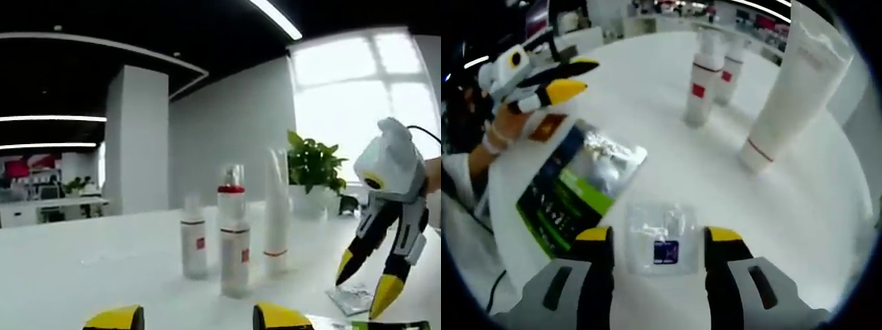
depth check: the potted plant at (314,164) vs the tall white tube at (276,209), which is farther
Measured from the camera, the farther of the potted plant at (314,164) and the tall white tube at (276,209) is the potted plant.
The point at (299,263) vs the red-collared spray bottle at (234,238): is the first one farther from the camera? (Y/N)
Y
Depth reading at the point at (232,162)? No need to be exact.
The camera's distance to the point at (232,162) comes out to 3.11 m.
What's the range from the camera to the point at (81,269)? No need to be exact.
The z-distance from the camera to the point at (81,269) is 0.28 m.
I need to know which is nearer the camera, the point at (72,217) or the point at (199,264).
In the comparison between the point at (72,217) and the point at (199,264), the closer to the camera is the point at (199,264).
